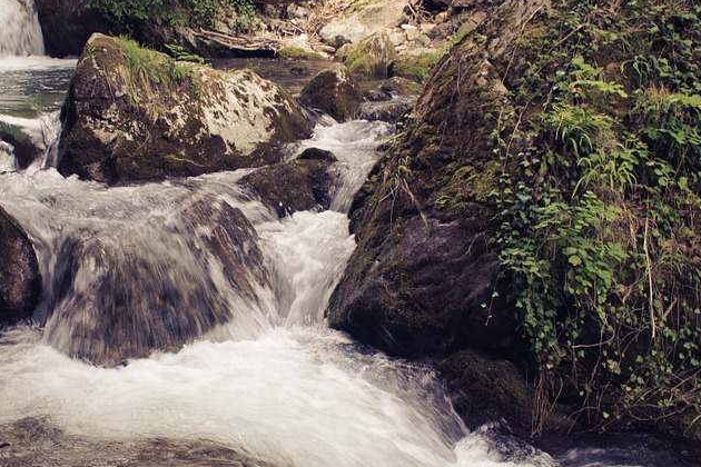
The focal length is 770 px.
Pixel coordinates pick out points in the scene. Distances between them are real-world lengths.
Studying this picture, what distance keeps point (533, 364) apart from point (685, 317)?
1.03 metres

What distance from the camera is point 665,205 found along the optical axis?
5997 millimetres

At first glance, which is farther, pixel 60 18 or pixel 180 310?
pixel 60 18

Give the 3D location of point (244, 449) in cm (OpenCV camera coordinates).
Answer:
(-70, 142, 492)

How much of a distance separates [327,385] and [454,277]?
4.22ft

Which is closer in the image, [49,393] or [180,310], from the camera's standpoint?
[49,393]

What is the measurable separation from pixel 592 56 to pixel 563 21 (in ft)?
1.34

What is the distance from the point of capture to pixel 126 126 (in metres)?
9.03

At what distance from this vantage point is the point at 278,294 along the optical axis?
296 inches

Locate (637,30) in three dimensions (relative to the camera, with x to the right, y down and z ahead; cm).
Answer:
(213, -154, 646)

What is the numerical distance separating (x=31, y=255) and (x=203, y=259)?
1.63m

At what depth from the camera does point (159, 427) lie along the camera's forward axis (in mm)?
5121

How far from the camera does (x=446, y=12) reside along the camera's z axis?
17.2m

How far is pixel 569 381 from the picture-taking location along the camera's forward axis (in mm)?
5747

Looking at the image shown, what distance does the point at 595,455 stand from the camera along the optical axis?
17.9ft

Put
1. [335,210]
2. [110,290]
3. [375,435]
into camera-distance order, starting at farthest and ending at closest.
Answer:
[335,210] → [110,290] → [375,435]

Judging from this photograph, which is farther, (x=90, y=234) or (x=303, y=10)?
(x=303, y=10)

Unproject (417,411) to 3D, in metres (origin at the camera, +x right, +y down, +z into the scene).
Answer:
(0.47, 1.33, 5.81)

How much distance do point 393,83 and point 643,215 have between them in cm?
881

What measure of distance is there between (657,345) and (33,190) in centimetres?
630

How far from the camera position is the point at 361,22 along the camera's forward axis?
59.4ft

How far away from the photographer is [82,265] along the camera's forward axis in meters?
6.81

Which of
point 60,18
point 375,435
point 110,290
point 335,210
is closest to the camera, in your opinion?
point 375,435
